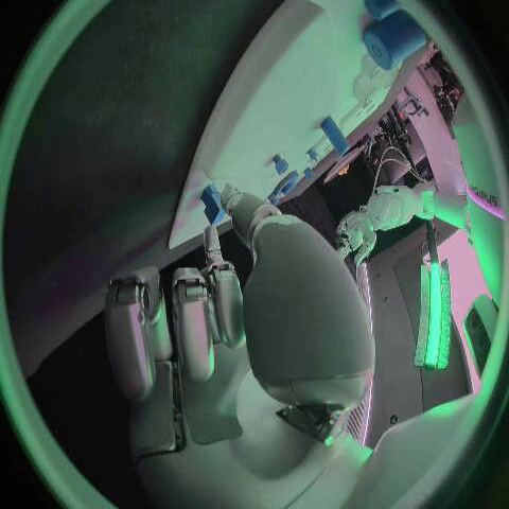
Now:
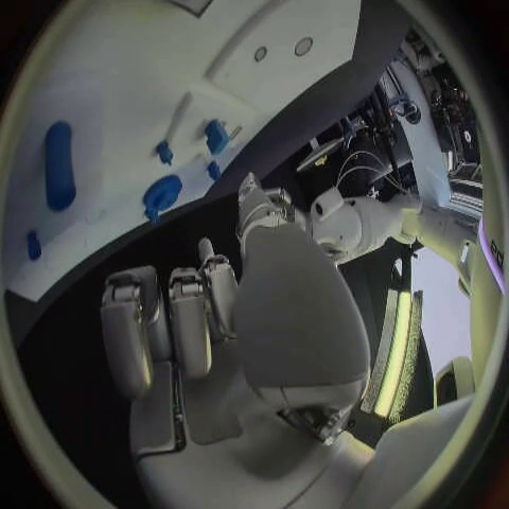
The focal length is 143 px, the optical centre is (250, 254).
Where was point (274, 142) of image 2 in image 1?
[331, 156]
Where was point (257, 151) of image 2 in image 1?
[322, 162]
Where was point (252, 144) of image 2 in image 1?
[324, 158]
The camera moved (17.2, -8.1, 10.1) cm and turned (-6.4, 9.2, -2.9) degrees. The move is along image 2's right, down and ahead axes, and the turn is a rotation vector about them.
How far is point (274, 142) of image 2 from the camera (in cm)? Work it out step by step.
In image 1: (331, 156)
Lens distortion: too large to triangulate
Depth by eye ≈ 31.7 cm
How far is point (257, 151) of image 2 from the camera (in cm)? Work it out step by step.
In image 1: (322, 162)
Lens distortion: too large to triangulate
Depth by eye ≈ 30.9 cm
